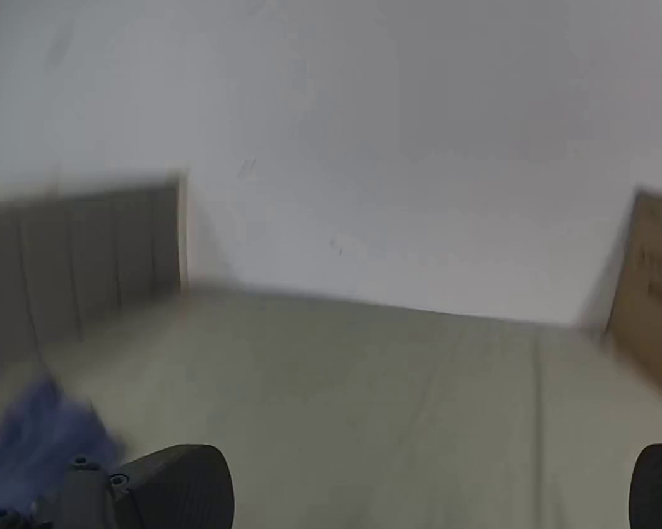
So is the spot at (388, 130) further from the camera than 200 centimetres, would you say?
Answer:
Nope
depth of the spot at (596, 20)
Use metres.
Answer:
It's roughly 0.711 metres from the lens.
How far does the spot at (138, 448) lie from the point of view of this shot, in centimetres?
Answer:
I'd estimate 47.5 centimetres.
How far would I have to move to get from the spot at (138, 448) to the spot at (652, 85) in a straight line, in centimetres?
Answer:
About 154.2 centimetres.
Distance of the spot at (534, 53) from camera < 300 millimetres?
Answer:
Nope
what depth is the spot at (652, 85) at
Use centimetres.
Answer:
The camera is 69.7 centimetres from the spot at (652, 85).
